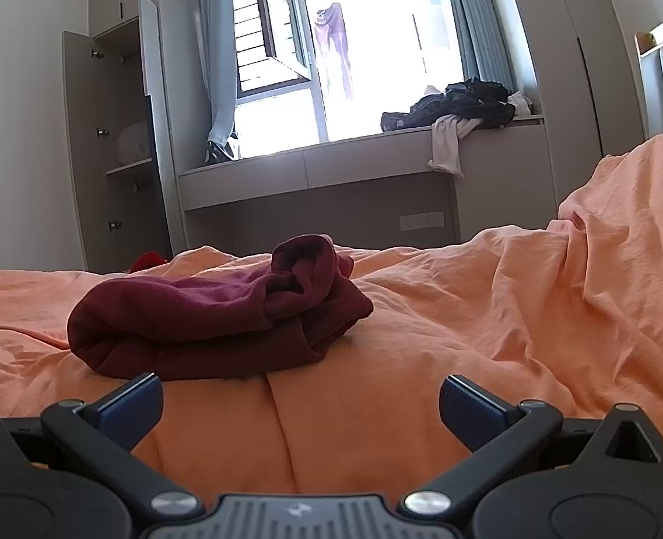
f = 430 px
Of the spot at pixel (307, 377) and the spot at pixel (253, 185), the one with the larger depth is the spot at pixel (253, 185).
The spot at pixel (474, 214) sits 6 ft from the camera.
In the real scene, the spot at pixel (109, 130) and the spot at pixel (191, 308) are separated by 8 ft, point to point.
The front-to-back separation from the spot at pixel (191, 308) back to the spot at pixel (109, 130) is 7 ft.
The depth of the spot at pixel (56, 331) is 2 ft.
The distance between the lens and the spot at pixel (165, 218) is 6 ft.
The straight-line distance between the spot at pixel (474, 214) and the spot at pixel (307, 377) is 6 ft.
